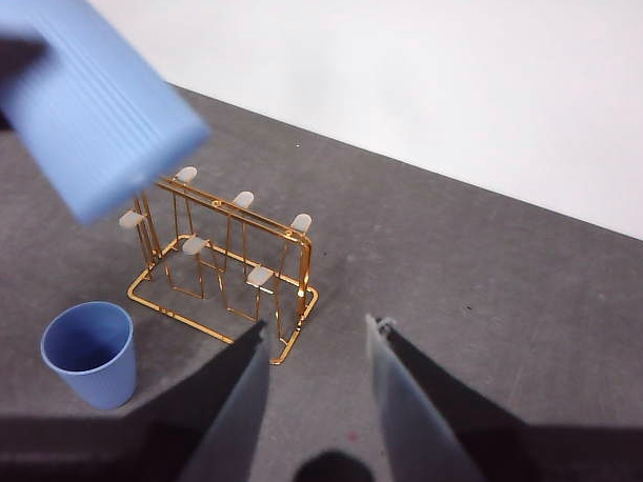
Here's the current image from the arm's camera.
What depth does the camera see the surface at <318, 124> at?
Around 36.4 in.

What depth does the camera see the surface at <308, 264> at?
Around 20.9 in.

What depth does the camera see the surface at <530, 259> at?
Around 30.0 in.

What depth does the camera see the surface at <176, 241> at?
Around 27.5 in.

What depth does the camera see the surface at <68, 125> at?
Around 8.5 in.

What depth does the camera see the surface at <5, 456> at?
Around 2.1 in.

